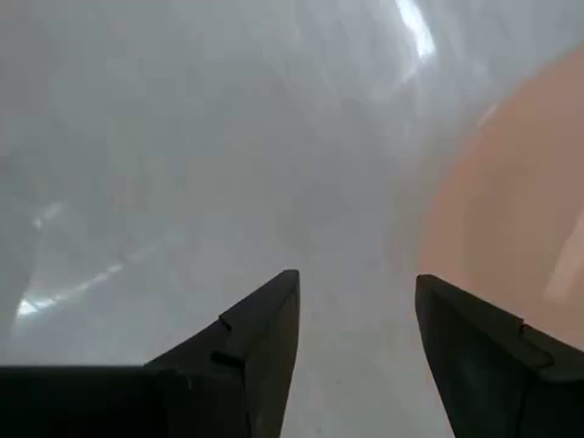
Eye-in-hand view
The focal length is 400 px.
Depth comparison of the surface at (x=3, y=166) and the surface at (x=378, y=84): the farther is the surface at (x=3, y=166).
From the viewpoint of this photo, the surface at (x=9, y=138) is 0.21 m away.
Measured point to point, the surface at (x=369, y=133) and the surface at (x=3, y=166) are 0.19 m apart.
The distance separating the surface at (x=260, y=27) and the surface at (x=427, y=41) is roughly 0.07 m.
